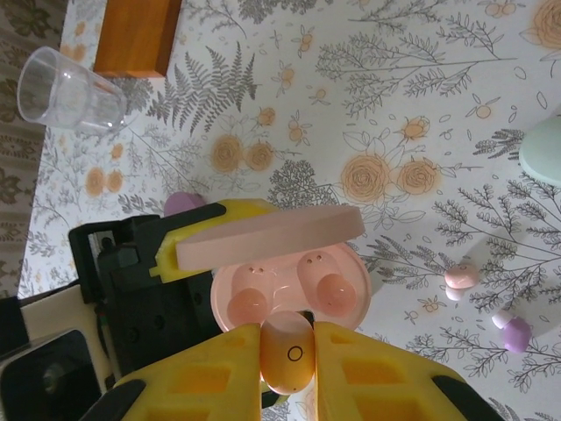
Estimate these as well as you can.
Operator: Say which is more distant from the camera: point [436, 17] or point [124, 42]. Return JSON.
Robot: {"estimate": "point [124, 42]"}
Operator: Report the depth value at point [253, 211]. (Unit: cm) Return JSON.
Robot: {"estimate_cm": 14}
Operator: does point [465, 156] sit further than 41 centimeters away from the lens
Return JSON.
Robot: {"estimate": false}
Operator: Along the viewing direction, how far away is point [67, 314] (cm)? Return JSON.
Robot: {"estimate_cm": 14}
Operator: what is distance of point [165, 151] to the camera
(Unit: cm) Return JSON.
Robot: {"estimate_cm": 40}
